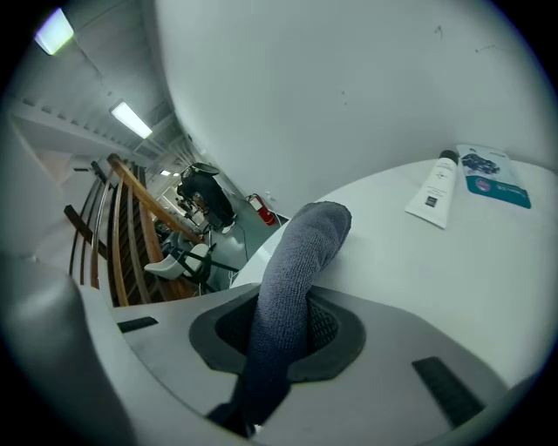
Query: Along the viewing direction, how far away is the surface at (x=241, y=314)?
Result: ~6.8 cm.
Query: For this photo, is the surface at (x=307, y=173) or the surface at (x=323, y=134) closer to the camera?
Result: The surface at (x=323, y=134).
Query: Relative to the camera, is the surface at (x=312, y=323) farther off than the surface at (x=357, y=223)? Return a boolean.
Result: False
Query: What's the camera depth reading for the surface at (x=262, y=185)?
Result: ~115.7 cm.
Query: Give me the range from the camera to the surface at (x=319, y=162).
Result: ~48.1 cm.
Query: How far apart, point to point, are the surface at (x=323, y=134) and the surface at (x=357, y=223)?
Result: ~35.2 cm.
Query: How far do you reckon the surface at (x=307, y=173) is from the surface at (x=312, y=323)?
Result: ~60.8 cm.
